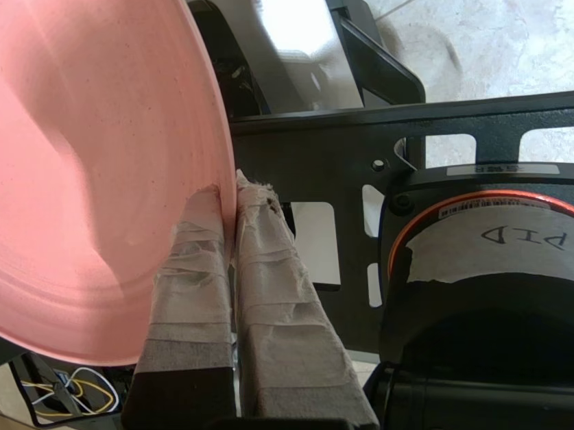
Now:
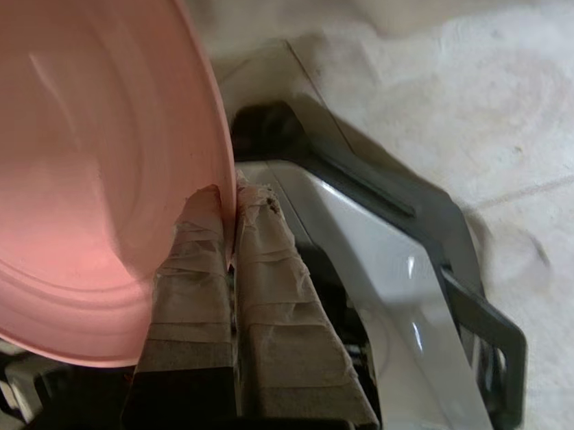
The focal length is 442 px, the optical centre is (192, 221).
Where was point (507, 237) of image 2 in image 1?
[417, 45]
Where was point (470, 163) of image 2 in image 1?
out of view
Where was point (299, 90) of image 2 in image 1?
out of view
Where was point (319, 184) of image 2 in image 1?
out of view
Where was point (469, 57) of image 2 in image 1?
out of view
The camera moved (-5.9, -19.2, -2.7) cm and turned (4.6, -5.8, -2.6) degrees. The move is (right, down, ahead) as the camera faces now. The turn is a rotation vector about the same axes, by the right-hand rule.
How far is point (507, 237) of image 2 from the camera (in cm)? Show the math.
Match in image 1: (417, 45)
Lens distortion: small
Without the rotation = (417, 45) rotated by (-4.6, 5.8, 2.6) degrees = (477, 87)
Parallax in y = 87 − 237 = -150 px
Pixels from centre = 87 − 221 = -134 px
Depth = (focal length × move down − pixels from centre × move ahead) / parallax = (442 × (-19.2) − (-134) × (-2.7)) / (-150) = (-8486.4 − 361.8) / (-150) = -8848.2 / (-150) = 59.0 cm
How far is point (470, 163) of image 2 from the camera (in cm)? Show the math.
Match in image 1: out of view, so can't triangulate
Estimated depth ≈ 55.7 cm
